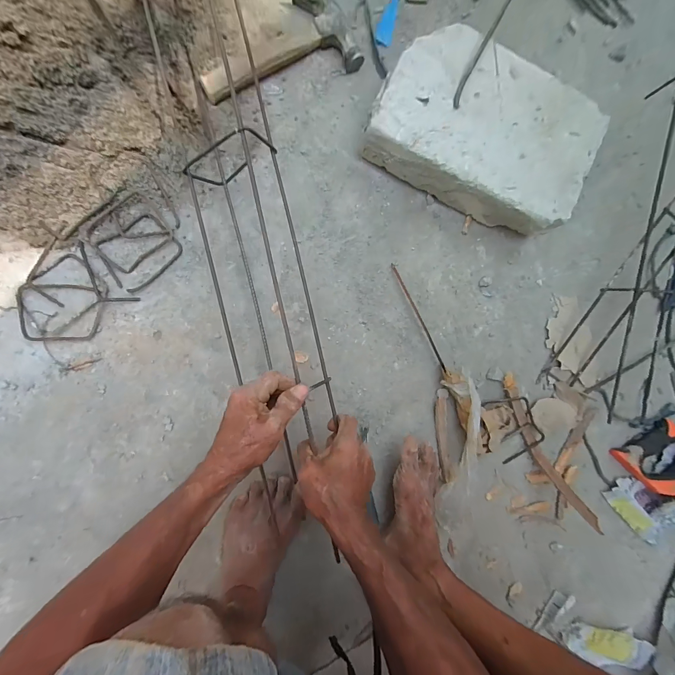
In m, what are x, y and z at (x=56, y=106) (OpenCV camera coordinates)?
(-0.348, -0.286, 0.399)

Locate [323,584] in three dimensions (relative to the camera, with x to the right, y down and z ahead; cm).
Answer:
(-2.3, 40.7, 53.2)

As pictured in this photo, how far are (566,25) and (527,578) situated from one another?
0.942 m

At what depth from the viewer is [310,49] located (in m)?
0.480

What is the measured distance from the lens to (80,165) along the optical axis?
41.5 centimetres

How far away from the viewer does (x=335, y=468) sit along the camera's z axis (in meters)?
0.338

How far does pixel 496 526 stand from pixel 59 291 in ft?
2.468

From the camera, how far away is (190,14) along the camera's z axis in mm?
443

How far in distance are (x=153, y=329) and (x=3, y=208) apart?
230 mm

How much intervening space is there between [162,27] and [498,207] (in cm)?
51.4

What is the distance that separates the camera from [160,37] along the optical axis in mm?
429

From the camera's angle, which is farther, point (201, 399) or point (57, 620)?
point (201, 399)

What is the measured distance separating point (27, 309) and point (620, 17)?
104.7 centimetres

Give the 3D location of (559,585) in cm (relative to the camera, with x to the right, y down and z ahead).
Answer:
(38.2, 42.6, 55.6)

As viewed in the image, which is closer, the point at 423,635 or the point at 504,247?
the point at 423,635

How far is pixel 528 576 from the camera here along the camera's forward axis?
0.546 metres

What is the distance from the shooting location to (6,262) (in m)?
0.432

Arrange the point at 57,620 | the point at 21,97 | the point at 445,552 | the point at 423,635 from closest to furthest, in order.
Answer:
1. the point at 57,620
2. the point at 423,635
3. the point at 21,97
4. the point at 445,552

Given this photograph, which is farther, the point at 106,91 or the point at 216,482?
the point at 106,91

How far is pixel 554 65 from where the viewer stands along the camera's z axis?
55.8 cm

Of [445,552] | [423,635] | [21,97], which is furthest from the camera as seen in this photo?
[445,552]

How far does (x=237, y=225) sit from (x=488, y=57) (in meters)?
0.419

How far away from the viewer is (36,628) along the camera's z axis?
0.234 m
